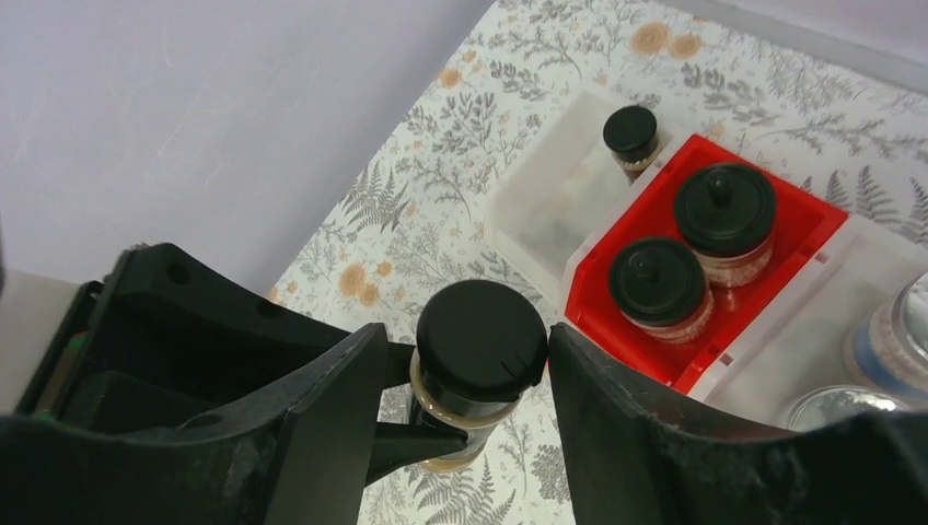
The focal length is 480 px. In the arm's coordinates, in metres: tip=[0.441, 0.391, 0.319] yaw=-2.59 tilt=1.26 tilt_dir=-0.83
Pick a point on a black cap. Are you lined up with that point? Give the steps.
Black cap: at (483, 334)
Going straight down, the gripper lands at: (466, 326)
Gap right in the image ≈ 0.010 m
Gap up in the image ≈ -0.005 m
Image right, in the arm's axes = (cos(yaw), sin(yaw)) = (cos(-2.59), sin(-2.59)) = (-0.852, -0.524)
Image up, in the arm's axes = (-sin(yaw), cos(yaw)) = (0.524, -0.852)
Move = gap right × image right + gap up × image up = 0.010 × (-0.852, -0.524) + (-0.005) × (0.524, -0.852) = (-0.011, -0.001) m
Goal = tip + move = (0.441, 0.391) + (-0.011, -0.001) = (0.430, 0.390) m
Distance to move = √((-0.011)² + (-0.001)²) = 0.011 m
Lined up (within 0.02 m)? 0.011 < 0.02, so yes
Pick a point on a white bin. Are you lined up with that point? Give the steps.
White bin: at (548, 197)
Going straight down, the gripper lands at: (466, 326)
Gap right in the image ≈ -0.082 m, after correcting for the viewing angle (in raw pixels, the point is right of the landing spot)
Gap up in the image ≈ 0.208 m
Image right, in the arm's axes = (cos(yaw), sin(yaw)) = (cos(-2.59), sin(-2.59)) = (-0.852, -0.524)
Image up, in the arm's axes = (-sin(yaw), cos(yaw)) = (0.524, -0.852)
Move = gap right × image right + gap up × image up = -0.082 × (-0.852, -0.524) + 0.208 × (0.524, -0.852) = (0.179, -0.134) m
Goal = tip + move = (0.441, 0.391) + (0.179, -0.134) = (0.620, 0.257) m
Distance to move = √(0.179² + (-0.134)²) = 0.224 m
Lined up (within 0.02 m)? 0.224 ≥ 0.02, so no
